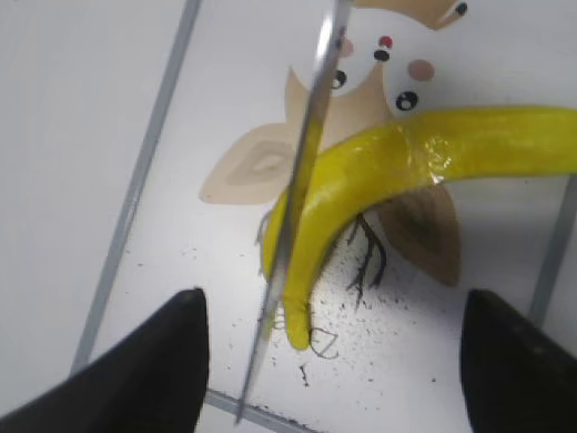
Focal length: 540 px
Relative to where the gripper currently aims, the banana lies 4 cm to the right and 0 cm up.
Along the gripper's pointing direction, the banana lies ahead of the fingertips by 13 cm.
